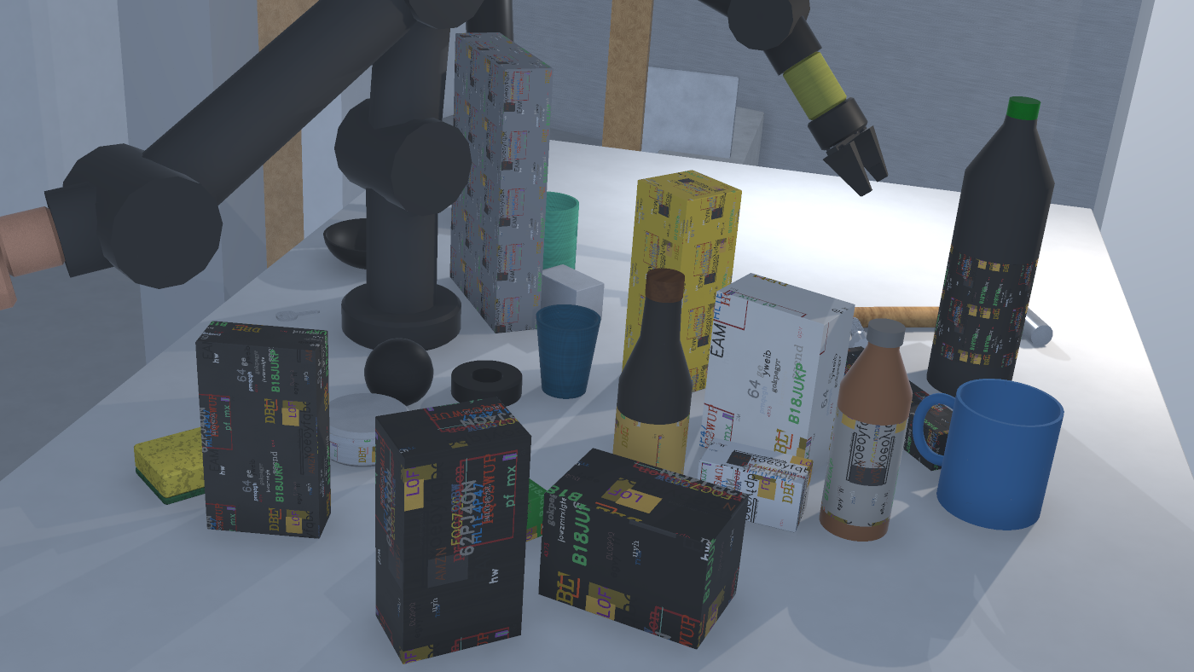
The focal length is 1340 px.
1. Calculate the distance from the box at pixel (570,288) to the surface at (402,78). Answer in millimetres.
approx. 309 millimeters
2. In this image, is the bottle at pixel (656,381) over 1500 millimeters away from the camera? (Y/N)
N
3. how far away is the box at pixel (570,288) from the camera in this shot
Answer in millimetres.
approx. 1492 millimeters
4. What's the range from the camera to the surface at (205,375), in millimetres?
approx. 1035 millimeters
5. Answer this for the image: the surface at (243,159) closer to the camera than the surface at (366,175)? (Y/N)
Y
